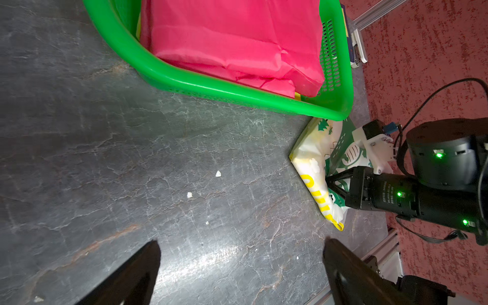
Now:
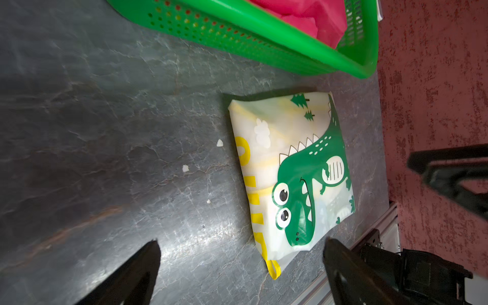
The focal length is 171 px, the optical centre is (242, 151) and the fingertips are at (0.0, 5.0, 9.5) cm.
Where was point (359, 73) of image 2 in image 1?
[333, 117]
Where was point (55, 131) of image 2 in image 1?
[98, 168]
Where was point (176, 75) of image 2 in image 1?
[185, 122]
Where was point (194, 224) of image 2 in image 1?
[194, 241]
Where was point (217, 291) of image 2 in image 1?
[212, 304]
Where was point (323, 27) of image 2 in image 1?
[302, 82]
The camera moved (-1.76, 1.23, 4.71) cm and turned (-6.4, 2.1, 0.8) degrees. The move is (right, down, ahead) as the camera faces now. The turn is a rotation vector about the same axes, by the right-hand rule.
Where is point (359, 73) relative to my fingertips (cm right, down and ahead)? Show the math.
Same point in image 1: (333, 117)
Lens distortion: small
Corrected for the turn = (333, 117) rotated by (6.4, -2.1, -0.8) degrees = (327, 96)
Disparity in x = 327 - 359 = -32 px
Pixels from centre = 327 - 242 = 85 px
Depth = (focal length * move right - pixels from centre * move ahead) / disparity = (171 * (-1.76) - 85 * 4.71) / (-32) = (-300.96 - 400.35) / (-32) = -701.31 / (-32) = 21.9 cm
Right of the camera: about 15.0 cm
Down from the camera: about -9.4 cm
From the fingertips = (right, down, depth) - fingertips = (15.0, -9.4, 21.9) - (0.0, 5.0, 9.5) = (15.0, -14.4, 12.4) cm
Between the fingers? no
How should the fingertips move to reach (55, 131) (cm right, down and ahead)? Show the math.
Same point in image 1: (98, 168)
Lens distortion: small
Corrected for the turn = (98, 168) rotated by (6.4, -2.1, -0.8) degrees = (88, 151)
Disparity in x = 88 - 55 = 33 px
Pixels from centre = 88 - 242 = -154 px
Depth = (focal length * move right - pixels from centre * move ahead) / disparity = (171 * (-1.76) - (-154) * 4.71) / 33 = (-300.96 - (-725.34)) / 33 = 424.38 / 33 = 12.9 cm
Right of the camera = (x - centre x) * depth / focal length = (55 - 242) * 12.9 / 171 = -14.1 cm
Down from the camera = (y - centre y) * depth / focal length = (131 - 151) * 12.9 / 171 = -1.5 cm
From the fingertips = (right, down, depth) - fingertips = (-14.1, -1.5, 12.9) - (0.0, 5.0, 9.5) = (-14.1, -6.5, 3.4) cm
Between the fingers? no
